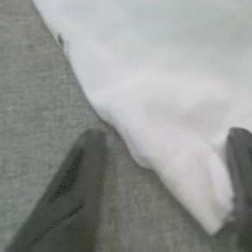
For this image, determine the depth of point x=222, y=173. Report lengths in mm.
96 mm.
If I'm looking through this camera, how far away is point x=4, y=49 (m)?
0.118 m.
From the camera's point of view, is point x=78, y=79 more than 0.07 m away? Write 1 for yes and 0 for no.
1
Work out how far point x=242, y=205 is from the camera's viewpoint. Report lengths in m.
0.085 m.
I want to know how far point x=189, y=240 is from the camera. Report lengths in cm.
9.1 cm.
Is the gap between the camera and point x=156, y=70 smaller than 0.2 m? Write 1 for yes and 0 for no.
1
